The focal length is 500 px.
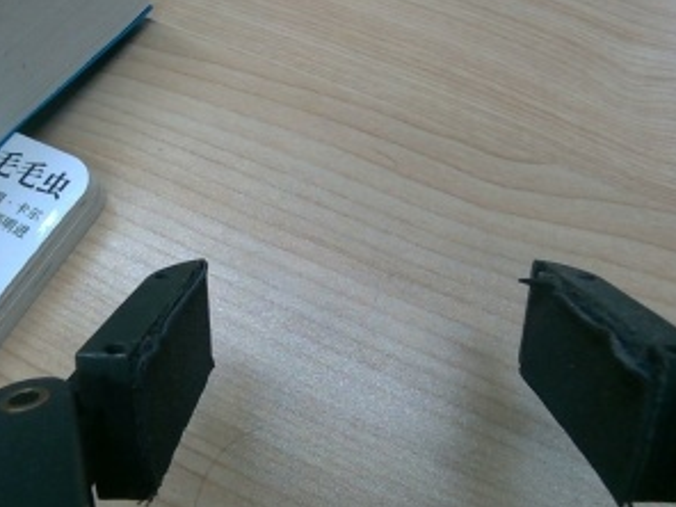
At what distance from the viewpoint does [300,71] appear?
160 millimetres

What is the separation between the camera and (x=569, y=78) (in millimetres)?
159

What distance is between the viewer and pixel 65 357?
0.118 metres

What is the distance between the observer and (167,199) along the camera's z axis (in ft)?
0.453

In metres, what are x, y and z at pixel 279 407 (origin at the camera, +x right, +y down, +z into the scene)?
(-0.013, 0.035, 0.113)

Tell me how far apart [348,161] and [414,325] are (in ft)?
0.170

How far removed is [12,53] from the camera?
0.126 meters

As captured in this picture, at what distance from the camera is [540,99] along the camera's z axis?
0.508 ft

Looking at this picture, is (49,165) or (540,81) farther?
(540,81)

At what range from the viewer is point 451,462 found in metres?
0.108

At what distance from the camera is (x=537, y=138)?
14.8 cm

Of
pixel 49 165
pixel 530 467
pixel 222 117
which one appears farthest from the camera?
pixel 222 117

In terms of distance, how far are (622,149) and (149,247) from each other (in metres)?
0.137

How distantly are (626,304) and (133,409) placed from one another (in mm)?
72

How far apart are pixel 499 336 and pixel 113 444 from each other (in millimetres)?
89

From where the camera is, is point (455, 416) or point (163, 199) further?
point (163, 199)

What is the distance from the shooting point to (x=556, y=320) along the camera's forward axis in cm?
8.3

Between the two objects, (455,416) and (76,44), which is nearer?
(455,416)

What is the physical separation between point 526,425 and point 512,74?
10.8 cm

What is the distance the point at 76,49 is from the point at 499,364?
0.483ft

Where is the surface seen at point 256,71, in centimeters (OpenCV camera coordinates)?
(-2.6, -5.9, 16.0)

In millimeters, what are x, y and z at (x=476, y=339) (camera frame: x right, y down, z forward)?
(33, 21, 121)

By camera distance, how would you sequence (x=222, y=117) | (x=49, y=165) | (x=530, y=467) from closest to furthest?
(x=530, y=467) → (x=49, y=165) → (x=222, y=117)
